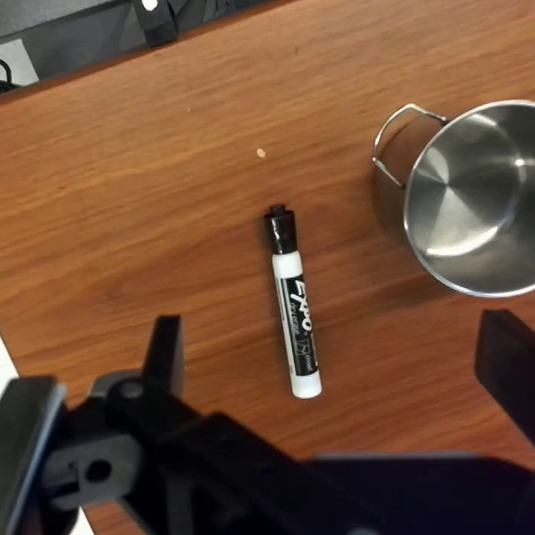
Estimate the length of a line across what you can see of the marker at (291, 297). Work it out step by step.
Actual span ≈ 11.9 cm
Edges: (277, 204), (308, 398)
Span in pixels = √((308 − 277)² + (398 − 204)²) = 196 px
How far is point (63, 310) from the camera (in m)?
0.336
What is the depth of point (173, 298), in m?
0.336
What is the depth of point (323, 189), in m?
0.321
